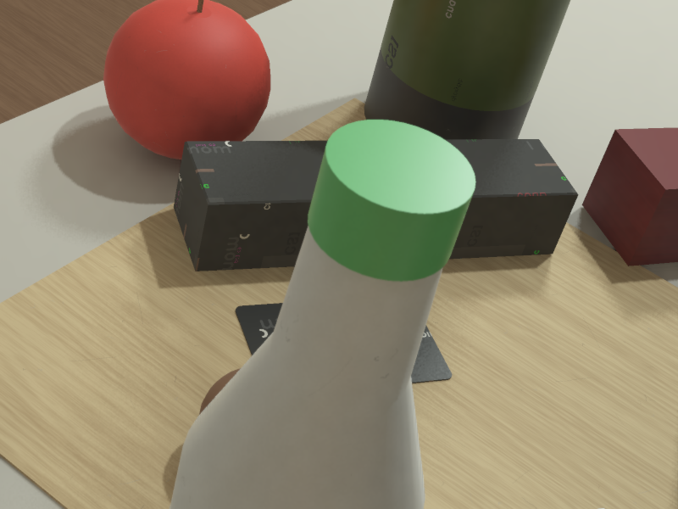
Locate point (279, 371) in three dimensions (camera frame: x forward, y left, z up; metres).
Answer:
(0.261, 0.013, -0.025)

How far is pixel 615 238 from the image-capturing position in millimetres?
633

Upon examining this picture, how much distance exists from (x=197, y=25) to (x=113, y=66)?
4.5cm

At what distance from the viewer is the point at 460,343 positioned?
551 mm

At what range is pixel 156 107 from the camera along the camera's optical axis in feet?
1.849

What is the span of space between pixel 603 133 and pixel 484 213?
176 mm

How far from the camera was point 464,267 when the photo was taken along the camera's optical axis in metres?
0.594

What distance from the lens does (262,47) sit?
590 millimetres

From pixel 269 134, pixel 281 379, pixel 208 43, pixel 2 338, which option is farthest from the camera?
pixel 269 134

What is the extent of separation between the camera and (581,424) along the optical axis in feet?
1.732

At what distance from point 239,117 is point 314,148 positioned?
0.128 ft

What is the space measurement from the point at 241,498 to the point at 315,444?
0.076 feet

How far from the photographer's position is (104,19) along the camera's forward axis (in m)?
1.889

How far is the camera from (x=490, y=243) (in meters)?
0.596

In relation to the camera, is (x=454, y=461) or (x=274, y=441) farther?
(x=454, y=461)

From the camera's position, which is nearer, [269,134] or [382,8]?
[269,134]

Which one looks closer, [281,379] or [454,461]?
[281,379]

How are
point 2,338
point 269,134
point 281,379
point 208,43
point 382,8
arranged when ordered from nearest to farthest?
point 281,379 → point 2,338 → point 208,43 → point 269,134 → point 382,8

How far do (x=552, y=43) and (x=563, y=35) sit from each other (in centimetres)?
18.8

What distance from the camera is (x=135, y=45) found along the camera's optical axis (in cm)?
56.5

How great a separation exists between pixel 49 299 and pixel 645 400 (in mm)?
267

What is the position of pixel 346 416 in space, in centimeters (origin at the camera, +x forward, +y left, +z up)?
(25.8, -0.2, -3.4)

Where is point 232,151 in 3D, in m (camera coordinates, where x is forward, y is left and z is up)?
(0.556, 0.049, 0.047)
